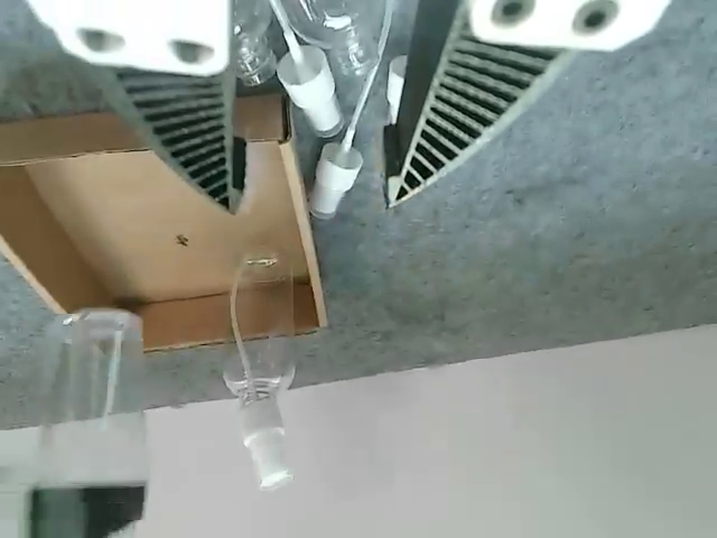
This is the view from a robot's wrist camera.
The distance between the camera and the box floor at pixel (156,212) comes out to 11.7 inches.
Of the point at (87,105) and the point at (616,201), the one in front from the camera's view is the point at (87,105).
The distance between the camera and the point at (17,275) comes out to 12.9 inches.
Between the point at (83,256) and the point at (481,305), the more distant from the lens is the point at (481,305).
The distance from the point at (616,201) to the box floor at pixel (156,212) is 11.4 inches.
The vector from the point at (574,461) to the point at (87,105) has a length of 16.5 inches.
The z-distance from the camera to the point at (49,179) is 10.7 inches.
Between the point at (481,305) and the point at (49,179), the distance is 12.0 inches.
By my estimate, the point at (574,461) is 16.2 inches from the camera.
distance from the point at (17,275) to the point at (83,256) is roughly 2.1 inches
